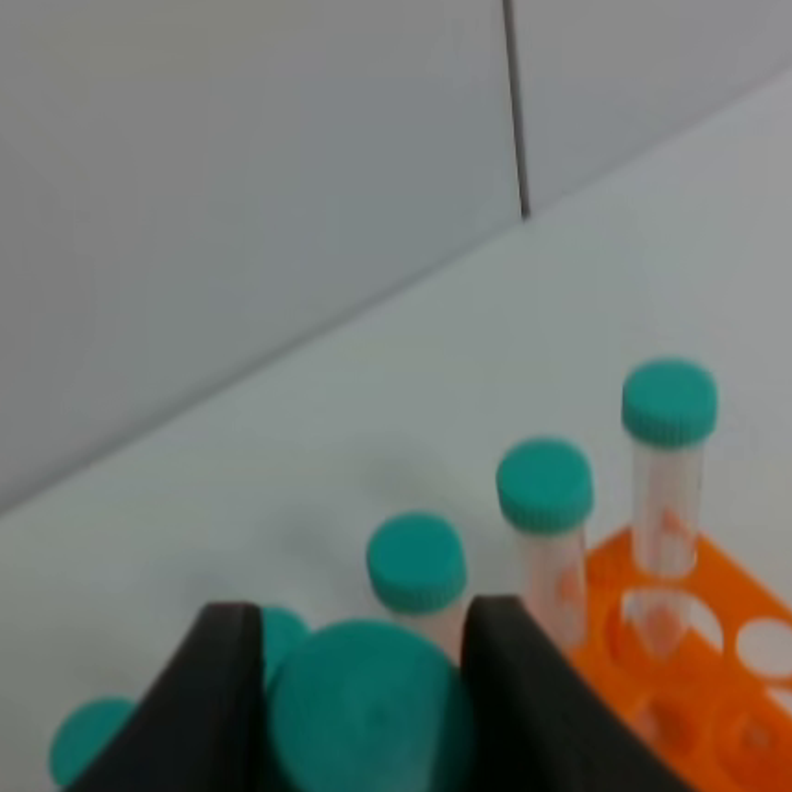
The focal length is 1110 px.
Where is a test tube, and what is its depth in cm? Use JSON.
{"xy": [544, 474], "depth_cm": 24.7}
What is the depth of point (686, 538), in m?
0.289
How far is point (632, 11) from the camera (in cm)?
48.7
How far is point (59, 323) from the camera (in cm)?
40.3
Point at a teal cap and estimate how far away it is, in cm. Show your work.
Pixel: (369, 759)
Endpoints: (267, 732), (474, 732)
Size in the image = 474 − 267 = 207 px
Actual size ≈ 1.9 cm
Distance from the camera = focal length × actual size / size in the image = 1110 × 1.9 / 207 = 10.2 cm
